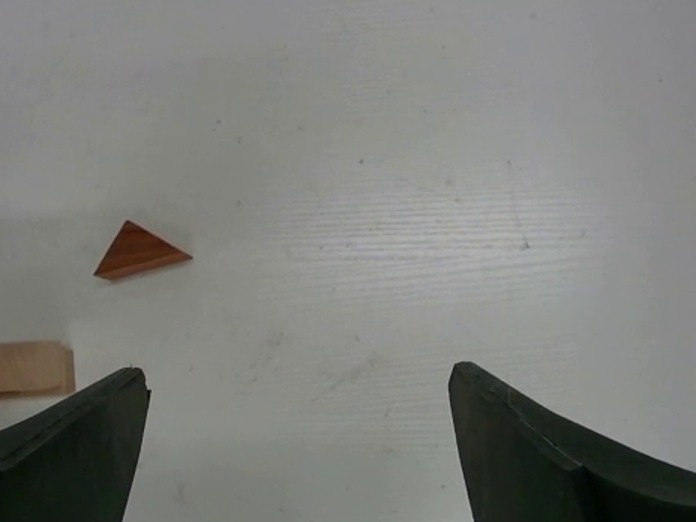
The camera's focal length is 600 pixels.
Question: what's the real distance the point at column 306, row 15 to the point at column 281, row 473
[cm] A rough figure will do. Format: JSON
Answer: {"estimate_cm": 31}

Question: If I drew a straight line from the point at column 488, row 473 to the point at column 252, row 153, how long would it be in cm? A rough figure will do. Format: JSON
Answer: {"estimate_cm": 33}

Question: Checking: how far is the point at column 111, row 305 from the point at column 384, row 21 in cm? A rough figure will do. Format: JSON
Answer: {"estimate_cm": 27}

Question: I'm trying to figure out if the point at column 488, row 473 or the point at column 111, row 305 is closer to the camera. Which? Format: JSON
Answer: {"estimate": "point at column 488, row 473"}

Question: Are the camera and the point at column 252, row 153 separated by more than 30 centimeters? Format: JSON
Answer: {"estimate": true}

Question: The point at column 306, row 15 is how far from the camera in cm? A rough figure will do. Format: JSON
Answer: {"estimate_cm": 42}

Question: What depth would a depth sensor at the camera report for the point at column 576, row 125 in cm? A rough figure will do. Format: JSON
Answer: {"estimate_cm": 41}

